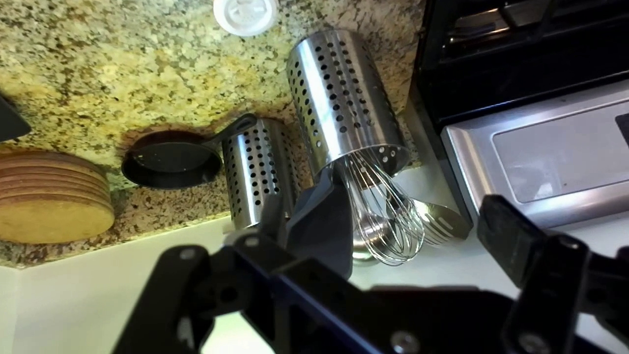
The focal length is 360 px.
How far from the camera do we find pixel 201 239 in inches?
25.86

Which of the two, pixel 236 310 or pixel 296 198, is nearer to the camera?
pixel 236 310

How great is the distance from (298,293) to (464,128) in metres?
0.480

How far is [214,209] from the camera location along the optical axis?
0.659m

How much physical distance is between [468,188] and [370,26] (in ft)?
0.822

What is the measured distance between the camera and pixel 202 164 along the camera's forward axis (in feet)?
2.173

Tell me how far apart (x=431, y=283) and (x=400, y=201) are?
19.1cm

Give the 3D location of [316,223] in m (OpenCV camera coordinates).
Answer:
(-0.001, 0.050, 0.393)

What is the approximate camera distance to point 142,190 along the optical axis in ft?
2.251

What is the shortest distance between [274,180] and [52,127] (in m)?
0.317

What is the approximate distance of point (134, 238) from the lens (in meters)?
0.663

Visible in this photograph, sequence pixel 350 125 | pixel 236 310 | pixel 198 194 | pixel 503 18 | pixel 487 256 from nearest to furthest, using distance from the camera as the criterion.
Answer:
1. pixel 236 310
2. pixel 350 125
3. pixel 503 18
4. pixel 487 256
5. pixel 198 194

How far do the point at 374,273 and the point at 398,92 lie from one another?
1.014 feet

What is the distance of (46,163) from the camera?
53.0 cm

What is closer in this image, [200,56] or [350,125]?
[350,125]

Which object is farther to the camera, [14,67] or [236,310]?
[14,67]

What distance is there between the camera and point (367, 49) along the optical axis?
0.467m

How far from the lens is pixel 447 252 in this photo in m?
0.595

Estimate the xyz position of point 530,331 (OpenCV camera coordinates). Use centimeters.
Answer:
(4.2, 3.0, 7.1)

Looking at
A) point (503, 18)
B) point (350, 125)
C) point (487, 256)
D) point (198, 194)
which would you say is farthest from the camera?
point (198, 194)

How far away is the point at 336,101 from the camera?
0.410 m

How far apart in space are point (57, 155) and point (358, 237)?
0.469m

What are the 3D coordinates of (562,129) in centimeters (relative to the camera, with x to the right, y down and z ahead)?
(33.3, -6.6, 48.9)
